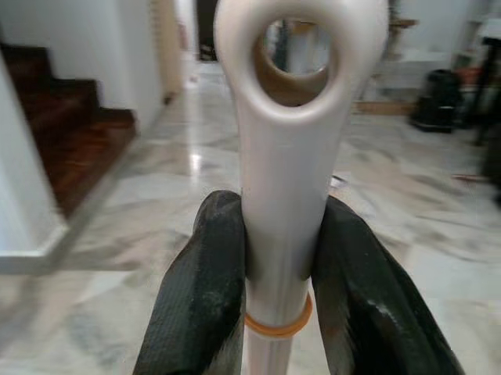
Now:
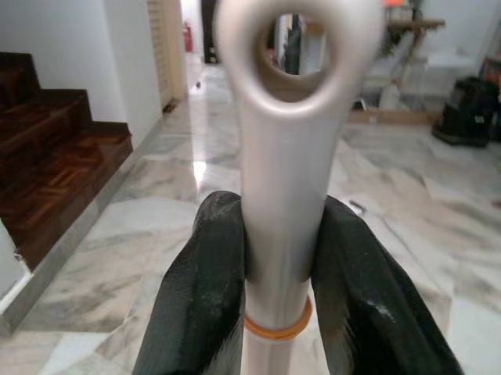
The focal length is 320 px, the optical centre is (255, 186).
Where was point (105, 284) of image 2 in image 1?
[124, 238]
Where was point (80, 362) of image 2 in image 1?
[109, 292]
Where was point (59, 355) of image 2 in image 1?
[92, 287]
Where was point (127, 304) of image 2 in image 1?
[143, 252]
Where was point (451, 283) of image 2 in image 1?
[412, 235]
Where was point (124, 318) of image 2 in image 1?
[141, 261]
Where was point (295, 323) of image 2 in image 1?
on the gripper
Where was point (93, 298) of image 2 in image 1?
[115, 247]
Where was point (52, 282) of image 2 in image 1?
[79, 237]
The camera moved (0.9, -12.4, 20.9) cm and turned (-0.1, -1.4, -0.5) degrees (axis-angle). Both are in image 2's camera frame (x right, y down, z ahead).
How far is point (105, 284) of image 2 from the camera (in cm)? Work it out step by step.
In image 1: (124, 238)
Lens distortion: small
Corrected for the turn = (124, 238) rotated by (0.1, 1.4, 0.5) degrees = (133, 236)
Disparity in y = 236 - 284 = -48 px
Pixels from centre = 236 - 186 = 50 px
Depth = (focal length * move down - pixels from centre * move ahead) / disparity = (320 * (-12.4) - 50 * 20.9) / (-48) = (-3968 - 1045) / (-48) = -5013 / (-48) = 104.4 cm
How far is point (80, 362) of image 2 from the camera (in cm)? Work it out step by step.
In image 1: (109, 292)
Lens distortion: small
Corrected for the turn = (109, 292) rotated by (0.1, 1.4, 0.5) degrees = (118, 289)
Disparity in y = 289 - 362 = -73 px
Pixels from centre = 289 - 186 = 103 px
Depth = (focal length * move down - pixels from centre * move ahead) / disparity = (320 * (-12.4) - 103 * 20.9) / (-73) = (-3968 - 2152.7) / (-73) = -6120.7 / (-73) = 83.8 cm
